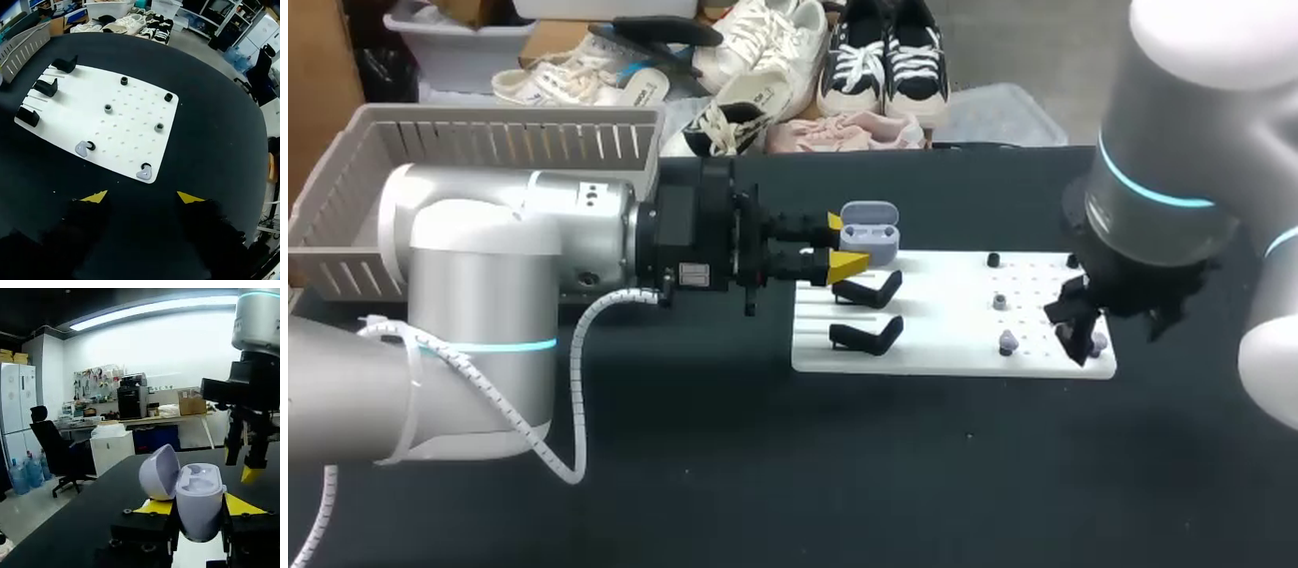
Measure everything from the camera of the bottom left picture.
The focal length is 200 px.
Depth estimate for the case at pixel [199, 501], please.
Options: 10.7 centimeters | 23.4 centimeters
10.7 centimeters
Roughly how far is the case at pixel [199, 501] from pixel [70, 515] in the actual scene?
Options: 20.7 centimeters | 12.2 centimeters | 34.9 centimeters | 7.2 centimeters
34.9 centimeters
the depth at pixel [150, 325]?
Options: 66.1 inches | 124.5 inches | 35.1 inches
124.5 inches
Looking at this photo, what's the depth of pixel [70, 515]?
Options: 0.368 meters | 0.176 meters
0.368 meters
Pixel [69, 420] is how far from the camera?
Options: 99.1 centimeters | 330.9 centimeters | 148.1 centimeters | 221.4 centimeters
330.9 centimeters
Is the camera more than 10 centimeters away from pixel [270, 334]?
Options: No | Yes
Yes
